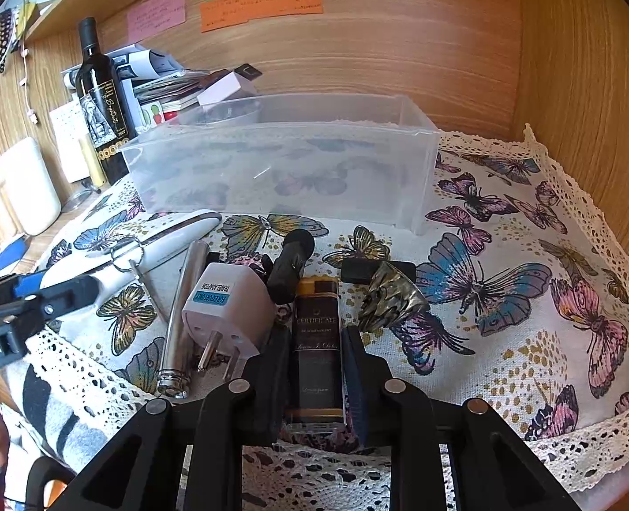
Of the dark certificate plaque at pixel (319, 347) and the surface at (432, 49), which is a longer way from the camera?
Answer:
surface at (432, 49)
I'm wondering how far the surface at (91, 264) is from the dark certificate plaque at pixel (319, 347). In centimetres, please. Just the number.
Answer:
21.3
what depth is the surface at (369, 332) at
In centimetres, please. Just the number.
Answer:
12.6
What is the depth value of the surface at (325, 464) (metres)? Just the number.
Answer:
0.079
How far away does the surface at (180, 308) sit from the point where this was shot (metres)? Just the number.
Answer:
0.129
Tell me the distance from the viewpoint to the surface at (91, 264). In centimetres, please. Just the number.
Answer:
18.0
